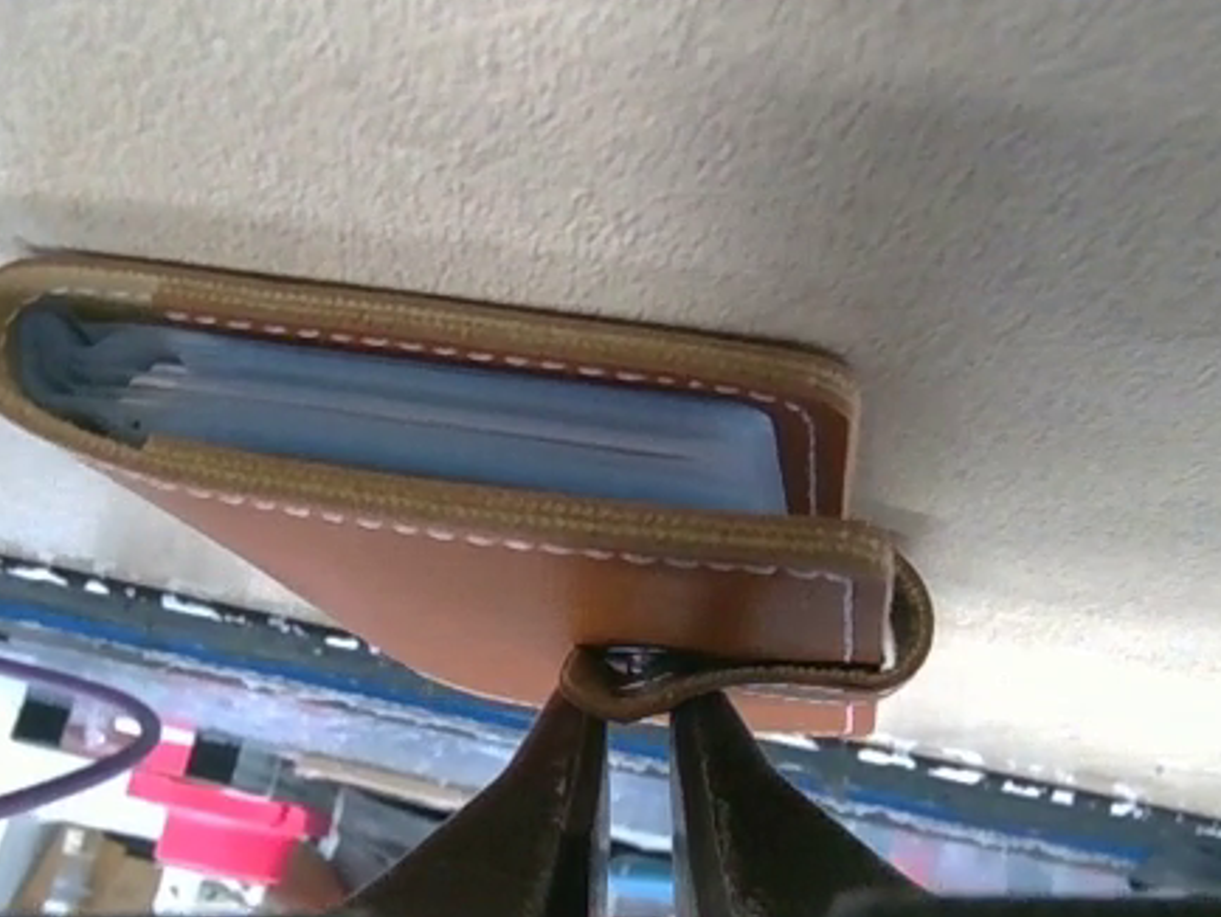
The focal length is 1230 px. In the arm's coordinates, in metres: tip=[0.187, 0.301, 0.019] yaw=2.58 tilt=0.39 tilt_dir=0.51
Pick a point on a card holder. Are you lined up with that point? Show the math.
Card holder: pixel (485, 578)
Where the gripper would land: (665, 561)
Error right in the image ≈ -0.013 m
Error up in the image ≈ 0.045 m
Image right, in the arm's axes = (cos(yaw), sin(yaw)) = (cos(2.58), sin(2.58)) = (-0.846, 0.533)
Image up, in the arm's axes = (-sin(yaw), cos(yaw)) = (-0.533, -0.846)
Move = error right × image right + error up × image up = -0.013 × (-0.846, 0.533) + 0.045 × (-0.533, -0.846) = (-0.013, -0.045) m
Goal = tip + move = (0.187, 0.301) + (-0.013, -0.045) = (0.174, 0.256) m
Length of the move = √((-0.013)² + (-0.045)²) = 0.047 m
Lined up (within 0.02 m)? 0.047 ≥ 0.02, so no
